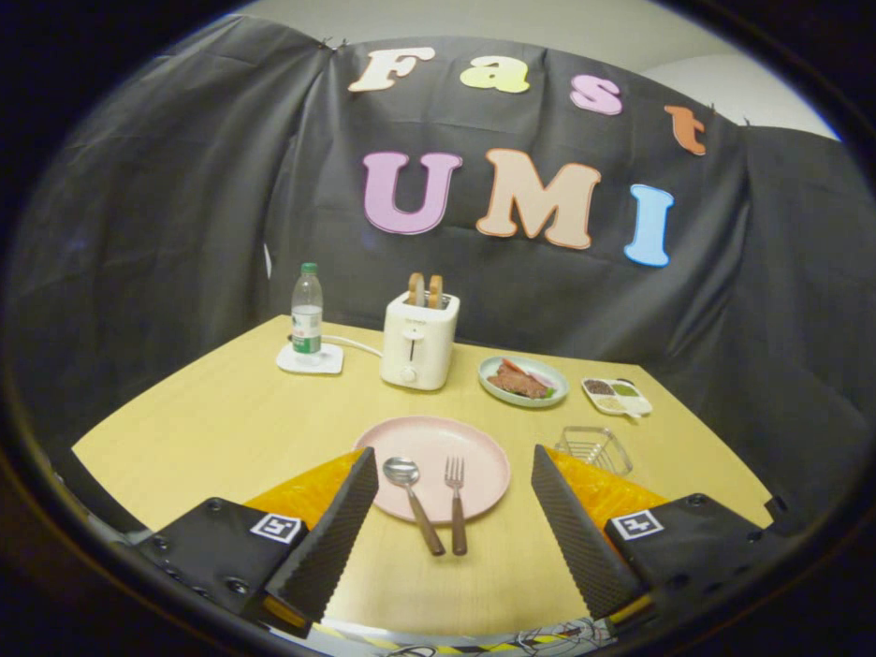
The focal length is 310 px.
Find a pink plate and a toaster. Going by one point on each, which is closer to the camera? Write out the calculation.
Pink plate: pixel (422, 438), depth ≈ 41.2 cm
Toaster: pixel (418, 326), depth ≈ 50.5 cm
Comparison: 41.2 < 50.5
Closer: pink plate
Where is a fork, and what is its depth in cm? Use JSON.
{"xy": [456, 463], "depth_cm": 37.2}
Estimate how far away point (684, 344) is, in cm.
86.2
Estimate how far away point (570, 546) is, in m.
0.075
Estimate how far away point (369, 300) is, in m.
0.911
